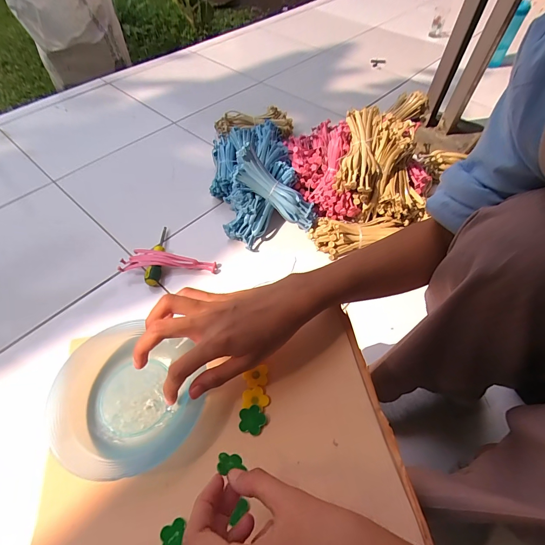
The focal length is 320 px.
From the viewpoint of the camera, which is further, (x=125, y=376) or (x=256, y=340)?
(x=125, y=376)

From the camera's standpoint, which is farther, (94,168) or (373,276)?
(94,168)

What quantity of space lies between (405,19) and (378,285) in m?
1.485

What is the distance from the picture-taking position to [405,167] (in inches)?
26.58

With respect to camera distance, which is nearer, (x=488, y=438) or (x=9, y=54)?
(x=488, y=438)

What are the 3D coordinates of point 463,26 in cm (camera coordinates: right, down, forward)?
(41.4, -53.5, 69.3)

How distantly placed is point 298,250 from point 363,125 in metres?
0.294

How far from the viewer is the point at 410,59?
120.7 cm

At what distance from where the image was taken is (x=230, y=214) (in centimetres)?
74.6

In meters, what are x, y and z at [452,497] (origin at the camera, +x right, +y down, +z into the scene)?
(0.139, 0.173, 0.246)

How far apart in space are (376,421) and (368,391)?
0.025m

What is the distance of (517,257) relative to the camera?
0.216 m

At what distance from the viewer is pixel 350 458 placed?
0.263 meters

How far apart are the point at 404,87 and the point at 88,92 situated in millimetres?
1061

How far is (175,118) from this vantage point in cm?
99.2

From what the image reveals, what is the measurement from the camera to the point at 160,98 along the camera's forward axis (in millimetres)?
1034

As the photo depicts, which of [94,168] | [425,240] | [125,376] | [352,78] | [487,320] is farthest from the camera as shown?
[352,78]

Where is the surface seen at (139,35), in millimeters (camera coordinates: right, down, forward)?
(-748, -1330, 1791)

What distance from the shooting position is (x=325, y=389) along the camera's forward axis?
0.967 feet

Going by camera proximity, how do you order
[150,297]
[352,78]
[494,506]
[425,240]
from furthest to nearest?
1. [352,78]
2. [150,297]
3. [425,240]
4. [494,506]

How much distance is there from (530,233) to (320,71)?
1266 mm

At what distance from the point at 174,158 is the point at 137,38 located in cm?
146.5

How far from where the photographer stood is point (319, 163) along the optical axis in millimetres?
717
